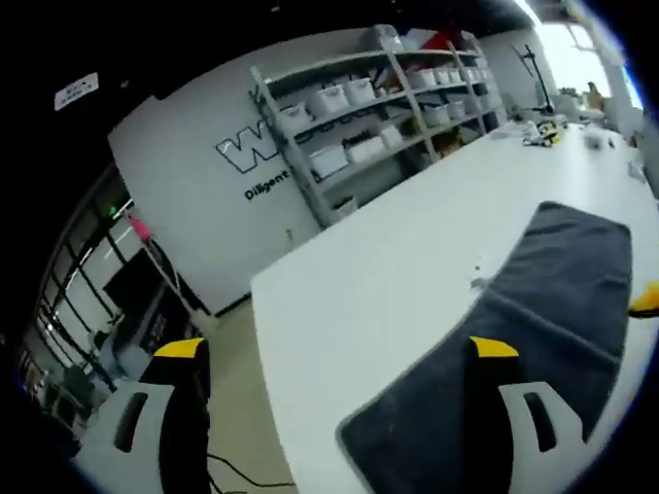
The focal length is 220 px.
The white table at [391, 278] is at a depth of 48.4 centimeters.
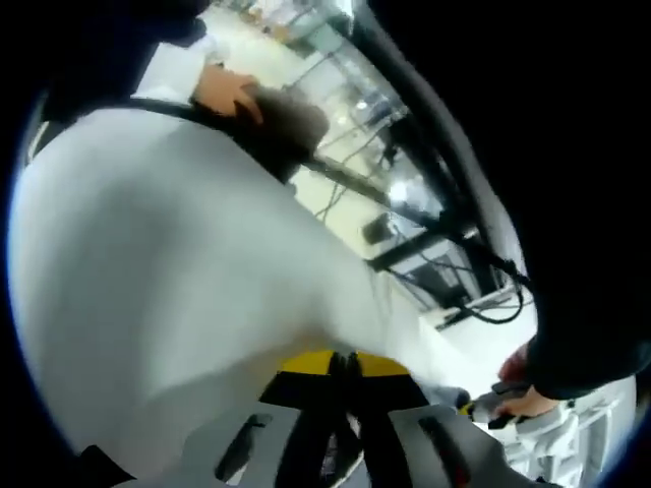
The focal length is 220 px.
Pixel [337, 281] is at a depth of 16.0 centimeters.
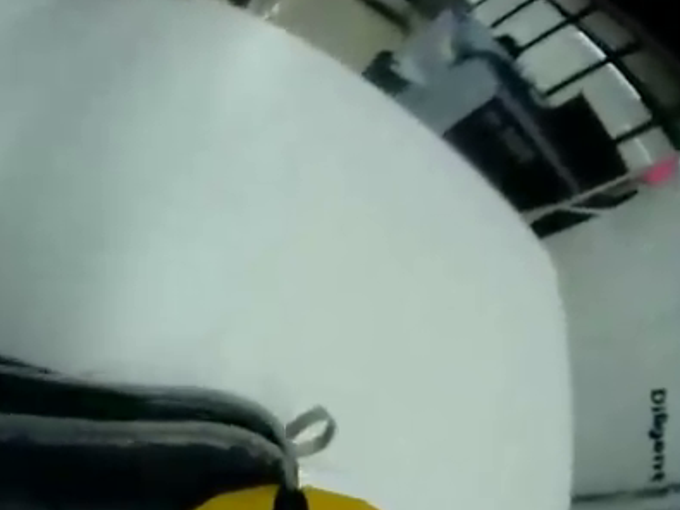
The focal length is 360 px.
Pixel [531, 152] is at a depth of 192.5 centimeters.
